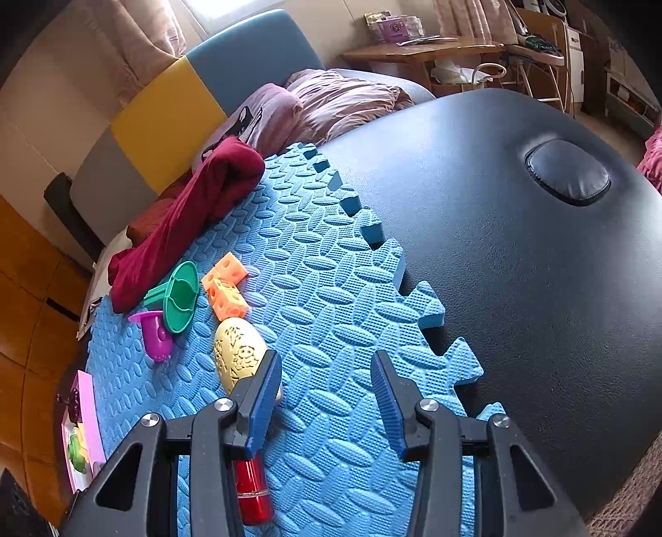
* **point (293, 344) depth (from camera):** 17cm
* **measured depth of point (416, 127):** 27cm
* **point (280, 234) depth value:** 24cm
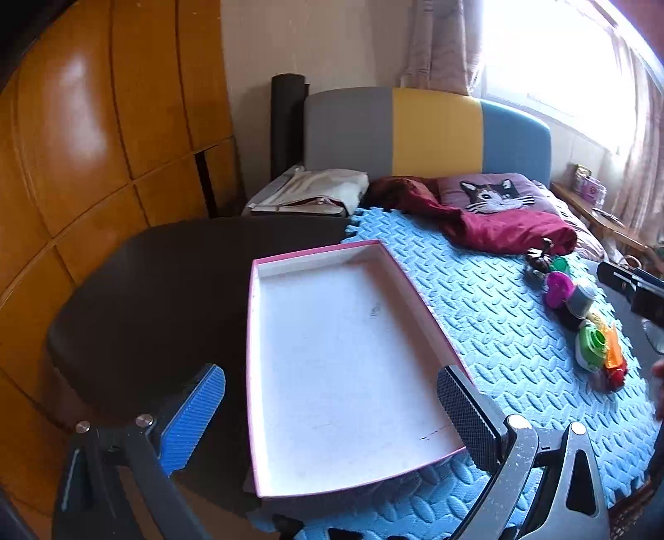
* **point (189, 440) depth (from camera):** 7cm
* **measured depth of point (169, 239):** 57cm
* **point (167, 116) depth value:** 70cm
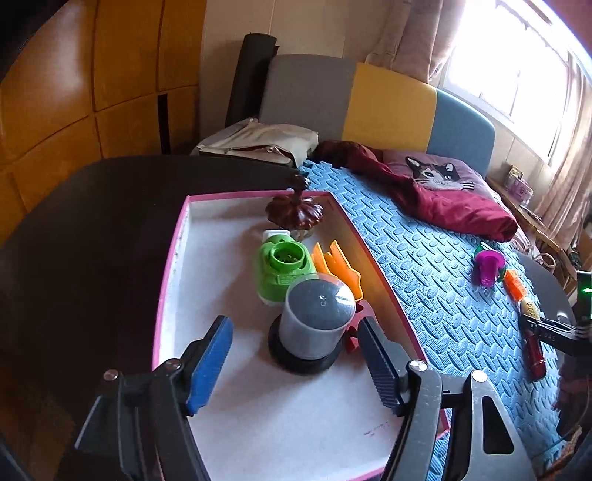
* **point (101, 300) depth (from camera):** 18cm
* **measured depth of point (128, 127):** 64cm
* **point (258, 256) depth value:** 19cm
